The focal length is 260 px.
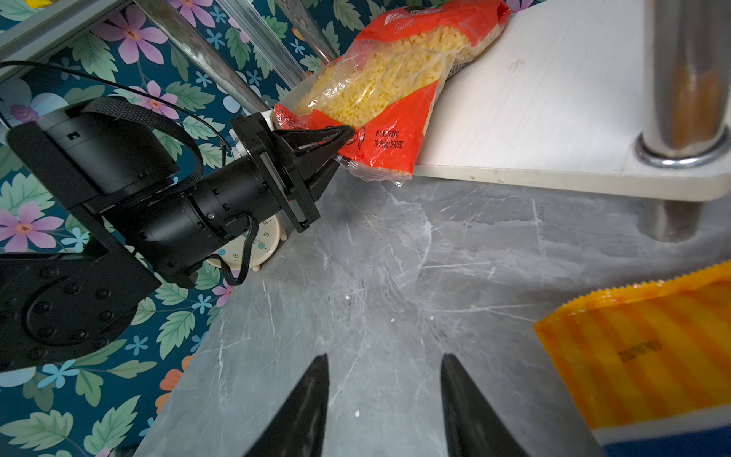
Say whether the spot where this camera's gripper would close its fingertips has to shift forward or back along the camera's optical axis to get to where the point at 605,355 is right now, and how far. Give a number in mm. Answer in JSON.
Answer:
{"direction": "forward", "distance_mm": 22}

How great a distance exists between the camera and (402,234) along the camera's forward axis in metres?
0.29

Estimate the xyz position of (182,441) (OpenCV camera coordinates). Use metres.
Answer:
(-0.251, 0.258, 0.318)

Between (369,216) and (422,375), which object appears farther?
(369,216)

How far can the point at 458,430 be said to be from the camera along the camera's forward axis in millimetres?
71

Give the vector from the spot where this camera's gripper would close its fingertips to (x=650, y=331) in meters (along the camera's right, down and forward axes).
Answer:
(0.117, -0.005, 0.017)

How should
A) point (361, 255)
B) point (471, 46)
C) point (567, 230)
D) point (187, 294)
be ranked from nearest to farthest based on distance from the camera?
point (567, 230) → point (471, 46) → point (361, 255) → point (187, 294)

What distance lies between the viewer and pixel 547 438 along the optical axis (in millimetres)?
139

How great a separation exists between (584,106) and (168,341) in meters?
0.66

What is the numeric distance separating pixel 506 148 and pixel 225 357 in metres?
0.43

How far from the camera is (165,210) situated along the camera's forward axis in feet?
0.64

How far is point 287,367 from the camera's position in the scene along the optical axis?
0.28m

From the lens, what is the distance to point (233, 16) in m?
0.54

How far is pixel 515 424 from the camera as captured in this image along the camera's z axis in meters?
0.15

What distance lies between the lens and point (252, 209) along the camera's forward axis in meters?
0.22

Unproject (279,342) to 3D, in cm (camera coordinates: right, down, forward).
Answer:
(-12.5, 14.0, 31.1)

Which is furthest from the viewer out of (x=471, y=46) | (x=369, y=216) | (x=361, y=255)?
(x=369, y=216)

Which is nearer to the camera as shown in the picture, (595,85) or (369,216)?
(595,85)

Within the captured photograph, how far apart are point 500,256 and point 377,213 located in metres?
0.17

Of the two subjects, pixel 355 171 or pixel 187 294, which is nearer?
pixel 355 171

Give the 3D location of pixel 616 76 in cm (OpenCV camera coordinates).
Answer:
(14.5, -8.4, 15.8)

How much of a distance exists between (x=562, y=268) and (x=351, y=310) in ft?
0.63

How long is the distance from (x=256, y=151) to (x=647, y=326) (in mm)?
245

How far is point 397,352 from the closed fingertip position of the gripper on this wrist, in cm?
13.5

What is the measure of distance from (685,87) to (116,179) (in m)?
0.30

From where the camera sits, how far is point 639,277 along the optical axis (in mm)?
153

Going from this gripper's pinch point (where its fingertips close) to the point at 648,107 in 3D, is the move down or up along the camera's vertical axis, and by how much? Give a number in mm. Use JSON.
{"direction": "up", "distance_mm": 95}
